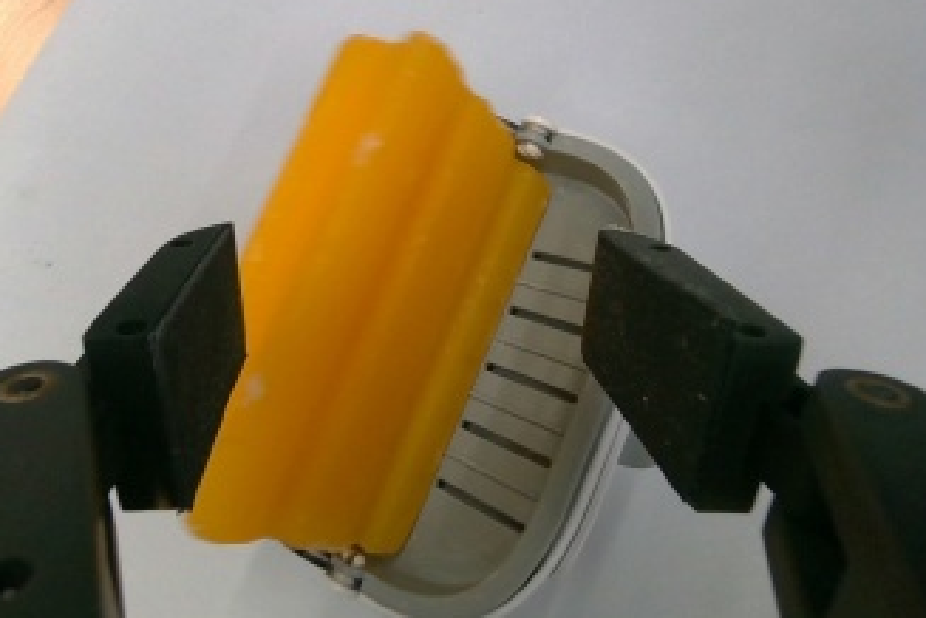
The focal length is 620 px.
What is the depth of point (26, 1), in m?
0.275
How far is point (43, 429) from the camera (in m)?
0.065
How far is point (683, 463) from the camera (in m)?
0.084
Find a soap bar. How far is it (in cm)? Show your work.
Pixel: (406, 205)
Edge pixels: (270, 537), (458, 72)
Apparent size = √((458 - 270)² + (537 - 72)²) = 502 px
Actual size ≈ 12.0 cm
Distance from the camera = focal length × actual size / apparent size = 620 × 12.0 / 502 = 14.8 cm
